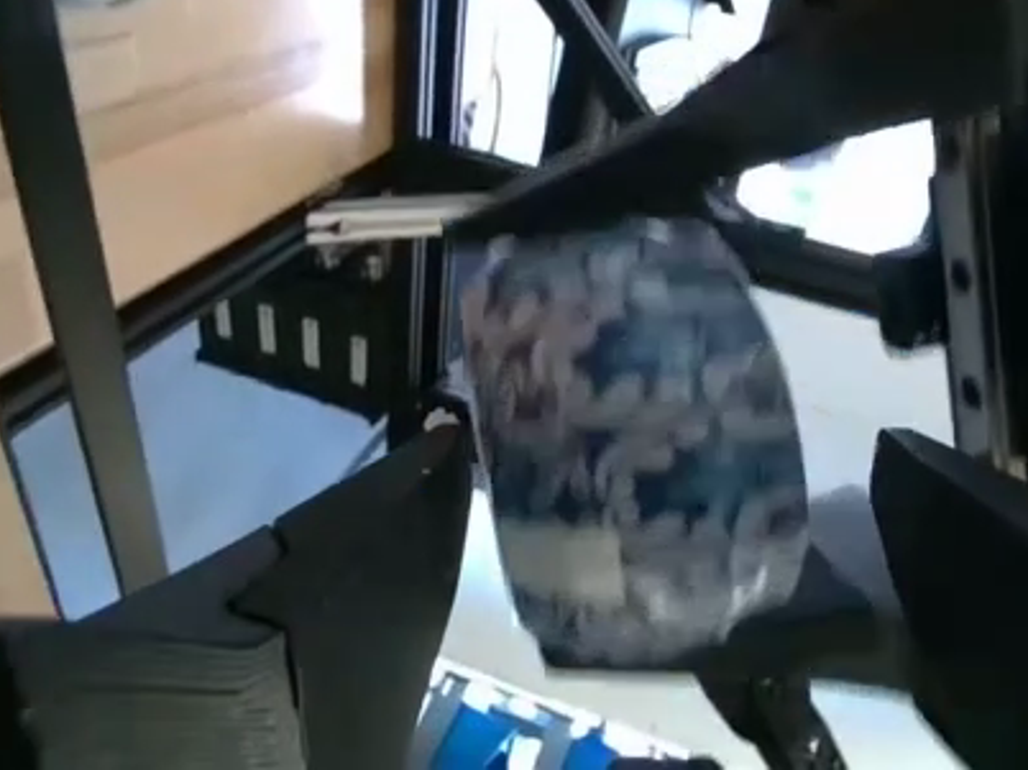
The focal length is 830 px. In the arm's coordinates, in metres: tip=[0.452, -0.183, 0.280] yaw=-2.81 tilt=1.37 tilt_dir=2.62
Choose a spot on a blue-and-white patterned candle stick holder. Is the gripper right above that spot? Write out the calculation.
Blue-and-white patterned candle stick holder: at (632, 436)
Spot straight below the gripper: (39, 273)
Offset right in the image: about -0.002 m
Offset up in the image: about 0.015 m, after correcting for the viewing angle (in raw pixels, the point is below the landing spot)
Image right, in the arm's axes = (cos(yaw), sin(yaw)) = (cos(-2.81), sin(-2.81)) = (-0.946, -0.326)
Image up, in the arm's axes = (-sin(yaw), cos(yaw)) = (0.326, -0.946)
Move = offset right * image right + offset up * image up = -0.002 * (-0.946, -0.326) + 0.015 * (0.326, -0.946) = (0.007, -0.014) m
Target = tip + move = (0.452, -0.183) + (0.007, -0.014) = (0.459, -0.197) m
Length of the move = sqrt(0.007^2 + (-0.014)^2) = 0.016 m
Lined up (within 0.02 m)? 0.016 < 0.02, so yes
